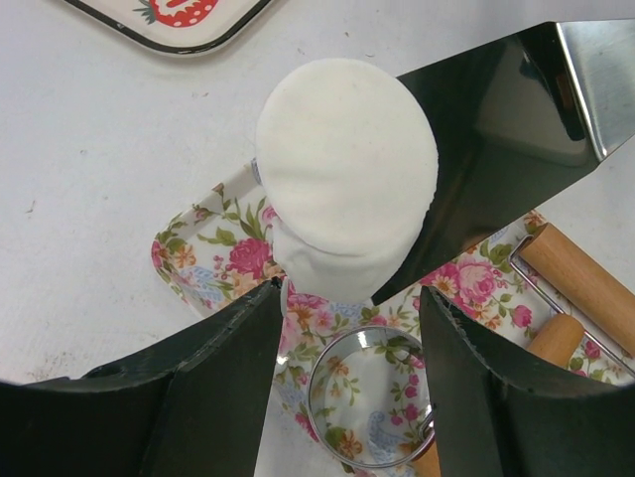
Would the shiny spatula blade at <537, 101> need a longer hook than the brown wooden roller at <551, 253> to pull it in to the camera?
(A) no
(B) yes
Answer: A
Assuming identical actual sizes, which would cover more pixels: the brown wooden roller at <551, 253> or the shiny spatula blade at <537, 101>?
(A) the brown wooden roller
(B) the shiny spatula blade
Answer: B
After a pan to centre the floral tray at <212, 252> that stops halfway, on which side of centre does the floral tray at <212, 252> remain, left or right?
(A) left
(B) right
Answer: A
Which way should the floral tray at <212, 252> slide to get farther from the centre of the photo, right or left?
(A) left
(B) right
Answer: A
